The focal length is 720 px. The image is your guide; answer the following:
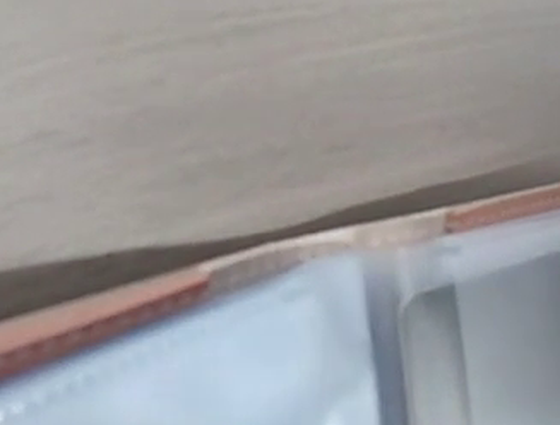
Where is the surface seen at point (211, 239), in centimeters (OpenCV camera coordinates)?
(-0.9, 0.3, 9.1)

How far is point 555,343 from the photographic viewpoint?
0.11 m

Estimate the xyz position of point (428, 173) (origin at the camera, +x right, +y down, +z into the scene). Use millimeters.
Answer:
(24, -7, 115)

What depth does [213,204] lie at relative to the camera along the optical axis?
91 millimetres

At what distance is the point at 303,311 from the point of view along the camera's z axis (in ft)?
0.28

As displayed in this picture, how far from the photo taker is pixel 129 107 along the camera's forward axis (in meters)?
0.09

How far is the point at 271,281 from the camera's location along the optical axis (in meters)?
0.09

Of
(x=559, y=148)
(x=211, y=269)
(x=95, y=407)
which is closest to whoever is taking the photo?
(x=95, y=407)

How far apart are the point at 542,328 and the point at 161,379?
0.06 meters

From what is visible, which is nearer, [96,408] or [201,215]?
[96,408]

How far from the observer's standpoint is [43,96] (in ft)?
0.26

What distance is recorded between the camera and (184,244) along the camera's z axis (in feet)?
0.29

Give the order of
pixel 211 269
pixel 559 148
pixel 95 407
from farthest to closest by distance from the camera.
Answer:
pixel 559 148, pixel 211 269, pixel 95 407

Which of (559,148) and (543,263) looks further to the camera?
(559,148)

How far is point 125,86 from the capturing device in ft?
0.28

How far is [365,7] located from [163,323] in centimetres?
6.0

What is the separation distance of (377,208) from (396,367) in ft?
0.09

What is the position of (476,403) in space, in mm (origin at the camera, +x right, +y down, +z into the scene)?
(29, 27, 98)

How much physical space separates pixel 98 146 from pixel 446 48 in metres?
0.07

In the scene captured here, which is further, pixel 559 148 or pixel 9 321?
pixel 559 148

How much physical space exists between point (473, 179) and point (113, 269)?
67 mm

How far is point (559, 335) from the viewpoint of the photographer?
4.20 inches
